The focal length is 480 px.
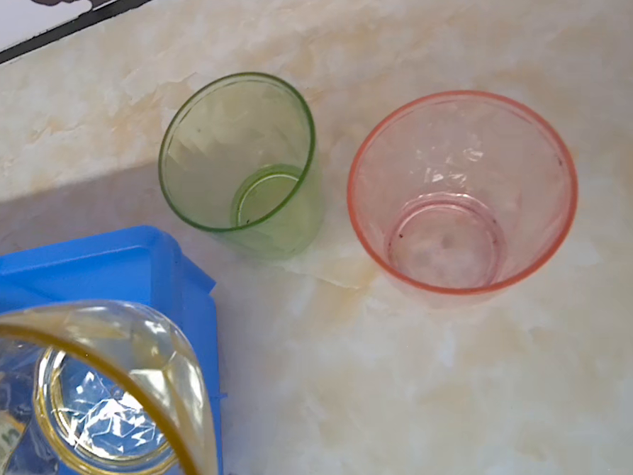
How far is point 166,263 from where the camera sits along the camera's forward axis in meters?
0.217

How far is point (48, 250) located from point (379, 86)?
0.233 meters

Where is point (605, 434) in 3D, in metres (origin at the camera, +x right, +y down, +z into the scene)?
(0.129, 0.086, 0.261)

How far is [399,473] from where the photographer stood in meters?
0.267

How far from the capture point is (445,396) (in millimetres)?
275

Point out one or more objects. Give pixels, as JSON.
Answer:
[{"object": "green cup", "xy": [239, 165]}]

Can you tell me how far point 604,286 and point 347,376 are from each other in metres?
0.134

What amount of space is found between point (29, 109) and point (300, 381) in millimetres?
335

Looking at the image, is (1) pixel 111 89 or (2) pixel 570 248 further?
(1) pixel 111 89

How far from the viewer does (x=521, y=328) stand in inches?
11.00

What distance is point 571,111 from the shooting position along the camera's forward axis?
0.309 m

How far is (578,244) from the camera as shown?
288mm

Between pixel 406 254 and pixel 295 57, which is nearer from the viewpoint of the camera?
pixel 406 254

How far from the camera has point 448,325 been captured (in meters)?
0.286

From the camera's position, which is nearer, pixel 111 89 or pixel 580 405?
pixel 580 405

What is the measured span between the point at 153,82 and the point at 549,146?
28.9 centimetres

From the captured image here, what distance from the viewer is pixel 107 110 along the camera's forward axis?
37.6 cm

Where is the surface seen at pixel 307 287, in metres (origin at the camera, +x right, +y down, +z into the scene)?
(-0.009, 0.029, 0.304)
